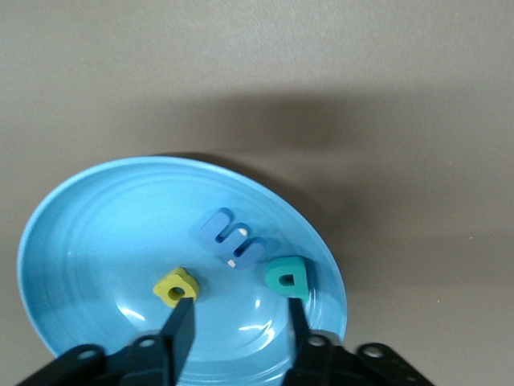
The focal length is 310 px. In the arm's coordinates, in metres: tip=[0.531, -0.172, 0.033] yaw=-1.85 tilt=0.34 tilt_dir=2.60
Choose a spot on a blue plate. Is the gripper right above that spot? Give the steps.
Blue plate: at (79, 208)
Spot straight below the gripper: (247, 274)
Error right in the picture ≈ -0.096 m
Error up in the picture ≈ 0.046 m
Picture right, in the arm's axes = (cos(yaw), sin(yaw)) = (cos(-1.85), sin(-1.85)) = (-0.276, -0.961)
Picture up, in the arm's axes = (-sin(yaw), cos(yaw)) = (0.961, -0.276)
Move = error right · picture right + error up · picture up = -0.096 · (-0.276, -0.961) + 0.046 · (0.961, -0.276) = (0.071, 0.080) m
New position = tip + move = (0.531, -0.172) + (0.071, 0.080) = (0.602, -0.092) m
Distance to move = √(0.071² + 0.080²) = 0.107 m
Lined up (within 0.02 m)? 0.107 ≥ 0.02, so no
